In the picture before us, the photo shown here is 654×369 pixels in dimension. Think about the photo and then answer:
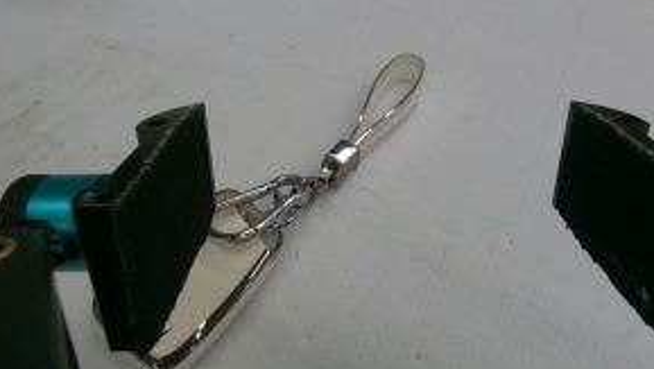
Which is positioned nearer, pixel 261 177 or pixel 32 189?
pixel 32 189

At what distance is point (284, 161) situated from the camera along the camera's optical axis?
22.6 centimetres

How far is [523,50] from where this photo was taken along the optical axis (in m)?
0.288

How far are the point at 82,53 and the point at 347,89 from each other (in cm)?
15.1

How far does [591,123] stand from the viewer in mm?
95

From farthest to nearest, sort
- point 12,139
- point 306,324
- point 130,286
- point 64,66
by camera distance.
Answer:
point 64,66 → point 12,139 → point 306,324 → point 130,286

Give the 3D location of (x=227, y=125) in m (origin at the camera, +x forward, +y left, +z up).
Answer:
(0.240, 0.048, 0.029)

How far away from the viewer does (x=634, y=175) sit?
0.084 m

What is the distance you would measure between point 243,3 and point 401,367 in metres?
0.246

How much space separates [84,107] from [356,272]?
16.1cm

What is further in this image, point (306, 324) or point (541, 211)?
point (541, 211)

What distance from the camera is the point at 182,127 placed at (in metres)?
0.096

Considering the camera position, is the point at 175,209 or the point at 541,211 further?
the point at 541,211

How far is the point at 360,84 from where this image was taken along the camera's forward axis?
26.3cm

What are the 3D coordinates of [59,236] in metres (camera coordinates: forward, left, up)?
(0.081, 0.043, -0.008)

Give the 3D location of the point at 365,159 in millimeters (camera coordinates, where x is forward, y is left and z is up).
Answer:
(229, -18, 12)

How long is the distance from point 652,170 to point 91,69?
0.269m

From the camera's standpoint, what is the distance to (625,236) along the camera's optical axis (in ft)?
0.286

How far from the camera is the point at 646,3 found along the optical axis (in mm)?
329

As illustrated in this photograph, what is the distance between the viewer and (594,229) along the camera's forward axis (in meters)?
0.097

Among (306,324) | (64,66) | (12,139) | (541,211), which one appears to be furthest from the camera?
(64,66)

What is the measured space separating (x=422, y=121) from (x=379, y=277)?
0.093 metres

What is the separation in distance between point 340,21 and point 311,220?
0.505ft
